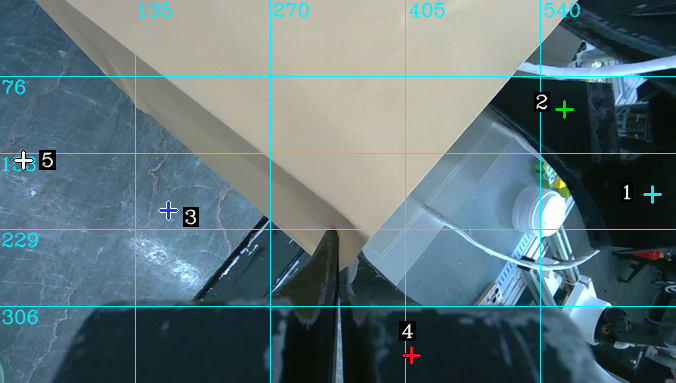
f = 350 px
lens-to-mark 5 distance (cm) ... 25
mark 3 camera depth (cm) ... 31
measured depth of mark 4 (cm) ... 3
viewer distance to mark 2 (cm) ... 20
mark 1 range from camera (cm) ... 17
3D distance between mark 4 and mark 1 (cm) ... 21
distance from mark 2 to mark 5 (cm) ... 37
